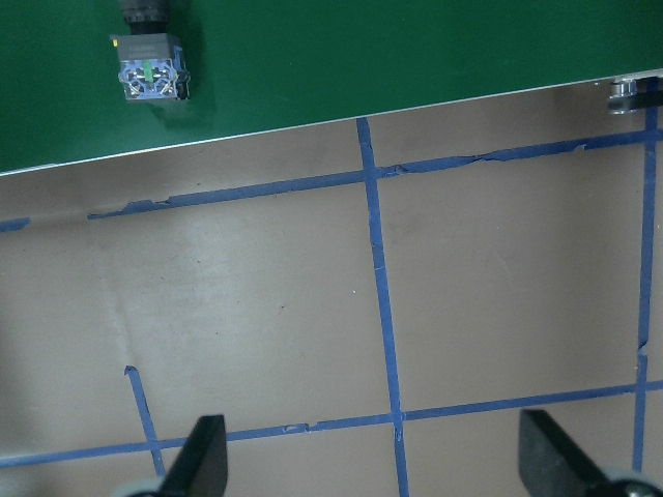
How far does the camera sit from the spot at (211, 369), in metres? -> Around 0.455m.
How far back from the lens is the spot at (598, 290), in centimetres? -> Roughly 43.5cm from the viewpoint.
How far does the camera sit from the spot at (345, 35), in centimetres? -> About 31.4cm.
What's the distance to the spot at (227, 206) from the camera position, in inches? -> Close to 16.3in.
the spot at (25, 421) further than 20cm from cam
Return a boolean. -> true
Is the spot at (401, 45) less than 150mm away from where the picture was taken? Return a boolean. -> false
